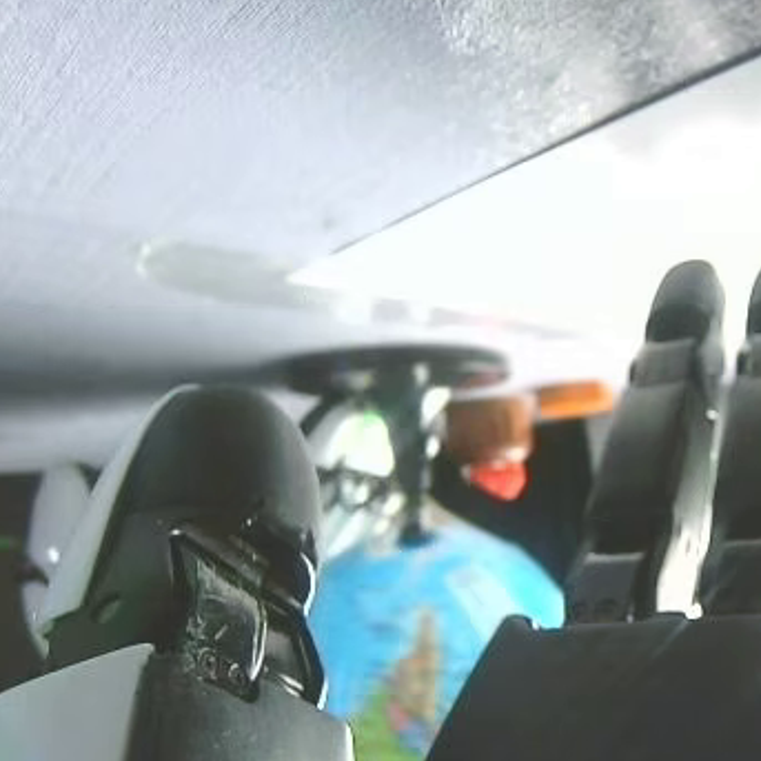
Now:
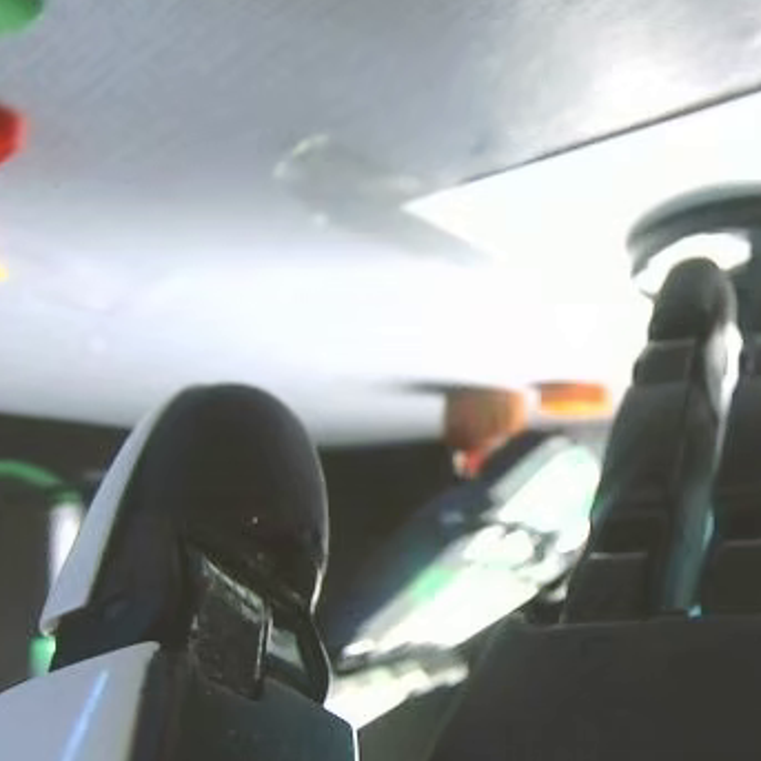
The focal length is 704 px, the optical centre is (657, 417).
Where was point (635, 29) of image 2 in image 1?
[418, 88]
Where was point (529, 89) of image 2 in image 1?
[341, 163]
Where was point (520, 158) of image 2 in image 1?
[379, 221]
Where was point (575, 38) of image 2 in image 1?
[357, 108]
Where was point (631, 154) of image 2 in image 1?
[496, 199]
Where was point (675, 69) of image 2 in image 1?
[492, 116]
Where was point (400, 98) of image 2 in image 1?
[211, 193]
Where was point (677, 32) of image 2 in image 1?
[469, 81]
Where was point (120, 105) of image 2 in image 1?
out of view
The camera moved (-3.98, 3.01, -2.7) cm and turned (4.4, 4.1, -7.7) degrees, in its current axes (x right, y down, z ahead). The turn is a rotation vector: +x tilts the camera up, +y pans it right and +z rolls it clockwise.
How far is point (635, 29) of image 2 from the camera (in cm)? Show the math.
In image 1: (418, 88)
Lens distortion: small
Corrected for the turn = (418, 88) rotated by (-4.4, -4.1, 7.7) degrees = (413, 113)
Disparity in x = 413 - 635 = -222 px
Pixels from centre = 413 - 657 = -244 px
Depth = (focal length * move right - pixels from centre * move ahead) / disparity = (704 * (-3.98) - (-244) * (-2.7)) / (-222) = (-2801.92 - 658.8) / (-222) = -3460.72 / (-222) = 15.6 cm
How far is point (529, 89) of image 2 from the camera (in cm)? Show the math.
In image 1: (341, 163)
Lens distortion: small
Corrected for the turn = (341, 163) rotated by (-4.4, -4.1, 7.7) degrees = (322, 172)
Disparity in x = 322 - 529 = -207 px
Pixels from centre = 322 - 657 = -335 px
Depth = (focal length * move right - pixels from centre * move ahead) / disparity = (704 * (-3.98) - (-335) * (-2.7)) / (-207) = (-2801.92 - 904.5) / (-207) = -3706.42 / (-207) = 17.9 cm
